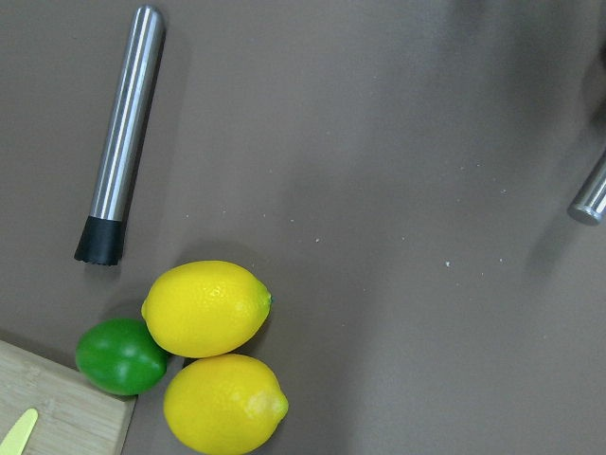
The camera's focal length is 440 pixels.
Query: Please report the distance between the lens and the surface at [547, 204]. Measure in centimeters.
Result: 31.1 cm.
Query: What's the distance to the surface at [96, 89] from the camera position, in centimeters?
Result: 36.7 cm.
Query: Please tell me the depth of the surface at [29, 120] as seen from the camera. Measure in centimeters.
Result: 37.6 cm.
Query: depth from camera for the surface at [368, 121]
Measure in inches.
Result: 13.1 in.
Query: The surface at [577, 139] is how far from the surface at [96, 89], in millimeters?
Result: 376 mm.
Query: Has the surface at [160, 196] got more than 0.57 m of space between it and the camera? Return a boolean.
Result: False
